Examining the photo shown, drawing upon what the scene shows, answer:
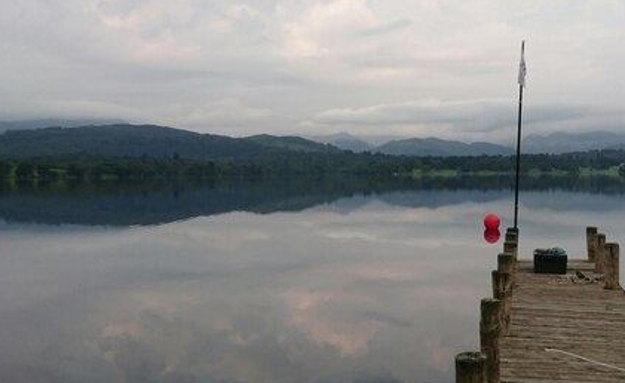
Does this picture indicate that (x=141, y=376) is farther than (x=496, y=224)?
No

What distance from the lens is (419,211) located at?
259ft

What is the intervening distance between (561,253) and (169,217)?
56080 millimetres

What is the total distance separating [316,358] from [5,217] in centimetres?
6430

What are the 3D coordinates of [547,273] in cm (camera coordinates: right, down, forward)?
(803, 282, 2355)

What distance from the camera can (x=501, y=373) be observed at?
40.8 feet

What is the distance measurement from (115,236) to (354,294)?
31.2 metres

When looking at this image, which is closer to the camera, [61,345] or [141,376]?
[141,376]

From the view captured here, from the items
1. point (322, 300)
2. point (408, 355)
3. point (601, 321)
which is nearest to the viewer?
point (601, 321)

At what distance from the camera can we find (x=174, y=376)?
1913cm

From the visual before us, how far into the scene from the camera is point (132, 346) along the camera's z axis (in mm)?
22668

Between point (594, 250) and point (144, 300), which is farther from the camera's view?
point (144, 300)

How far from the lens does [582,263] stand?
84.4 feet

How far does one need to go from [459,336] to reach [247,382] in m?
7.87

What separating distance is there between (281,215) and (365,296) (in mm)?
45527

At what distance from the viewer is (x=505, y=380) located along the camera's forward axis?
11982 millimetres

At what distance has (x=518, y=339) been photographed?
1496 centimetres

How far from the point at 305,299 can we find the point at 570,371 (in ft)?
62.1

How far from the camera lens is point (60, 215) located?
76.7 meters

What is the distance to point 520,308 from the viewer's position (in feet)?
60.0

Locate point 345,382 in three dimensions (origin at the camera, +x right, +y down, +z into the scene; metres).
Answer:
(0.86, 5.03, 18.14)

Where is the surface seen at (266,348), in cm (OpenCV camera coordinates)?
(-147, 501, 2214)

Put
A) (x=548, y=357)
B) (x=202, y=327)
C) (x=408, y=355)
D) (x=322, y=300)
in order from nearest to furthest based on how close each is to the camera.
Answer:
1. (x=548, y=357)
2. (x=408, y=355)
3. (x=202, y=327)
4. (x=322, y=300)
